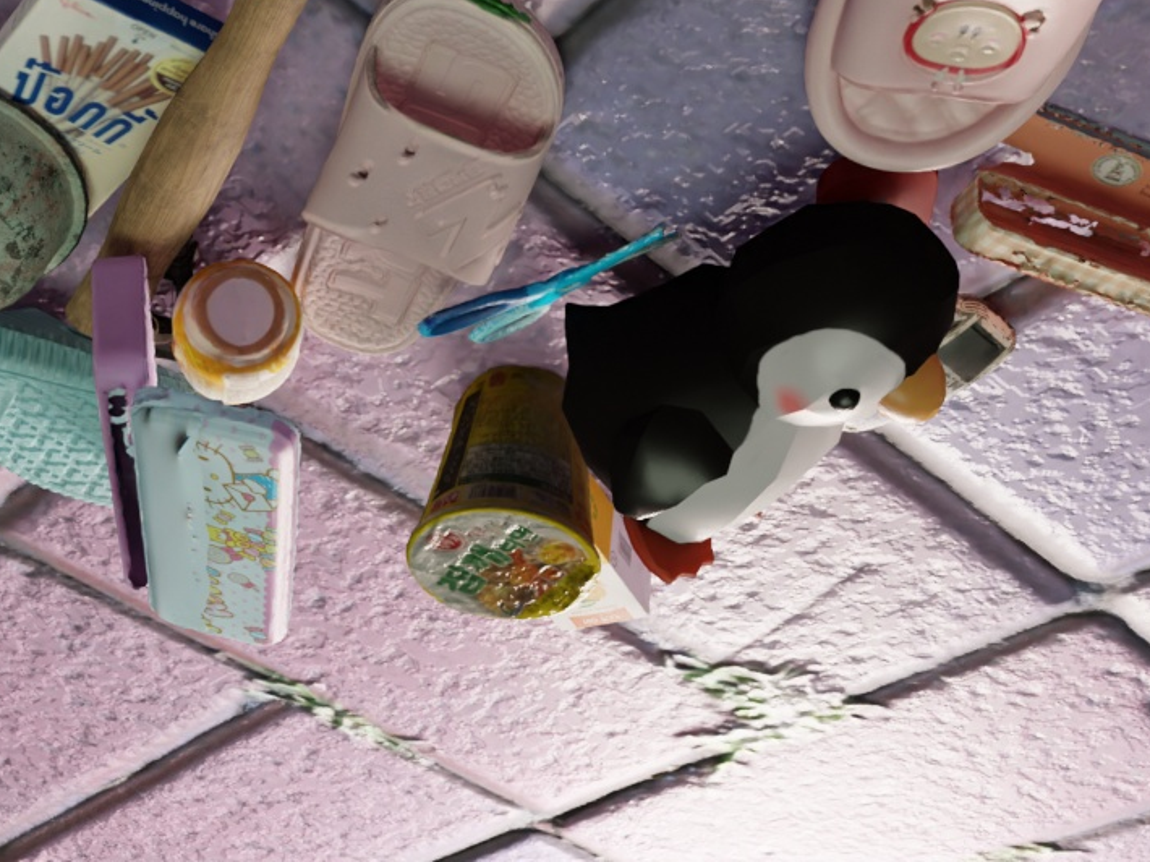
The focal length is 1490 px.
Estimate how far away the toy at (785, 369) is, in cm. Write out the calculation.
Edges: (572, 434), (958, 271)
True size across the line of sight ≈ 18.9 cm
Apparent size = √((958 − 572)² + (434 − 271)²) = 419 px
Depth = focal length × true size ÷ apparent size = 1490 × 18.9 ÷ 419 = 67.2 cm
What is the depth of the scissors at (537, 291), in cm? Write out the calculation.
Edges: (420, 335), (676, 235)
True size across the line of sight ≈ 13.0 cm
Apparent size = √((676 − 420)² + (335 − 235)²) = 275 px
Depth = focal length × true size ÷ apparent size = 1490 × 13.0 ÷ 275 = 70.4 cm
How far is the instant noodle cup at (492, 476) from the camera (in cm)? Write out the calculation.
Edges: (503, 365), (503, 618)
True size across the line of sight ≈ 13.3 cm
Apparent size = 618 − 365 = 253 px
Depth = focal length × true size ÷ apparent size = 1490 × 13.3 ÷ 253 = 78.3 cm
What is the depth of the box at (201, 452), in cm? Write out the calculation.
Edges: (142, 258), (189, 629)
True size across the line of sight ≈ 17.9 cm
Apparent size = √((189 − 142)² + (629 − 258)²) = 374 px
Depth = focal length × true size ÷ apparent size = 1490 × 17.9 ÷ 374 = 71.3 cm
